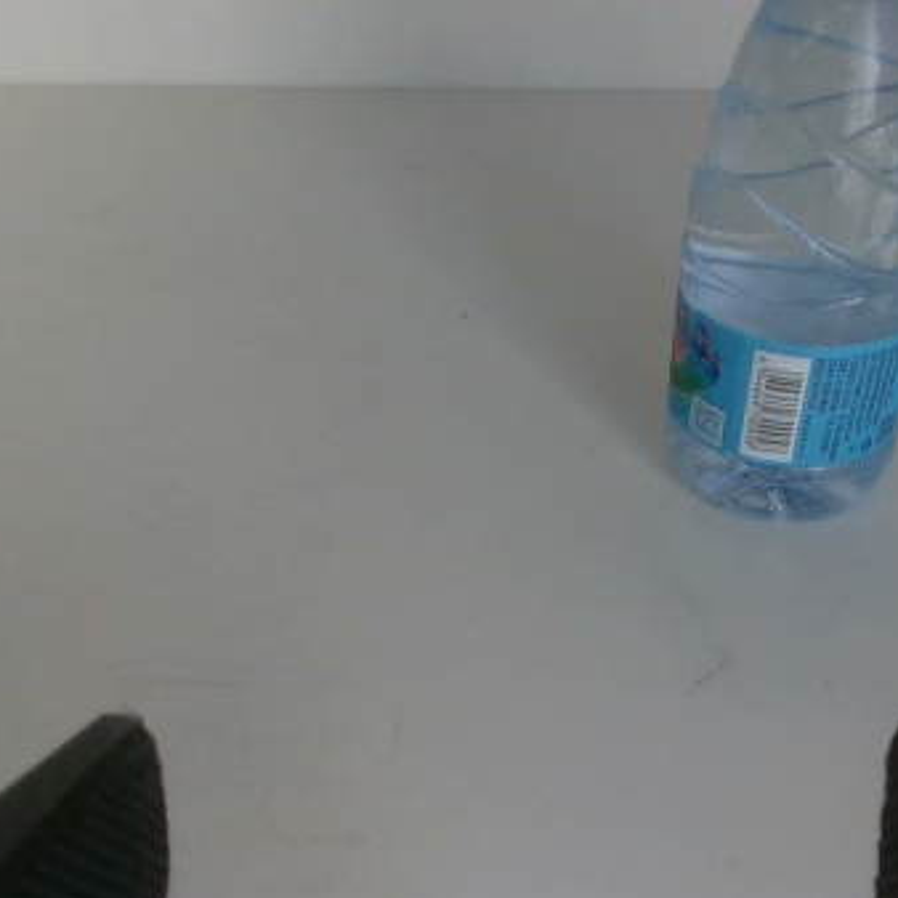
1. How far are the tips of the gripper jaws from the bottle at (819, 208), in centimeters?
20.9
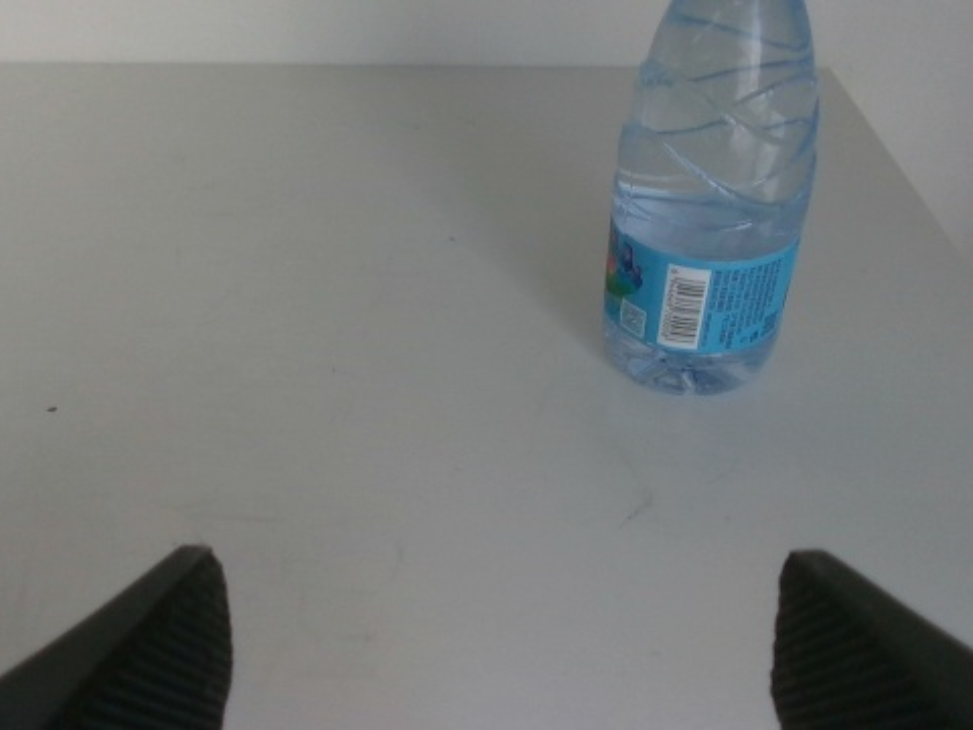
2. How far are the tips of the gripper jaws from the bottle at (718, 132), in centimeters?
20.9
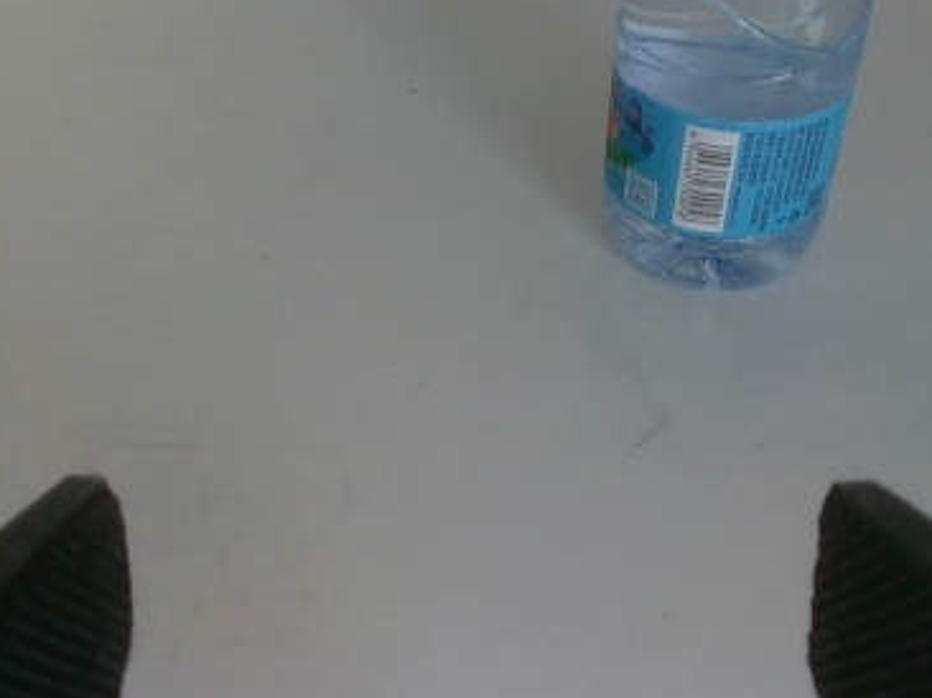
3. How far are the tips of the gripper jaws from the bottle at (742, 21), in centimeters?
20.8
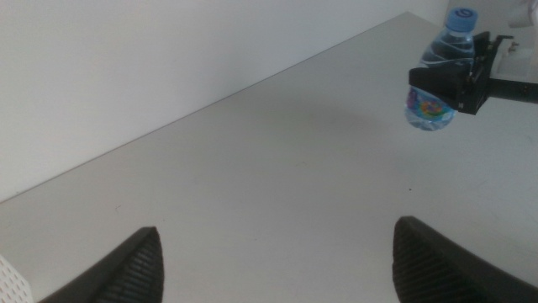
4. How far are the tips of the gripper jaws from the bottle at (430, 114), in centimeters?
41.6
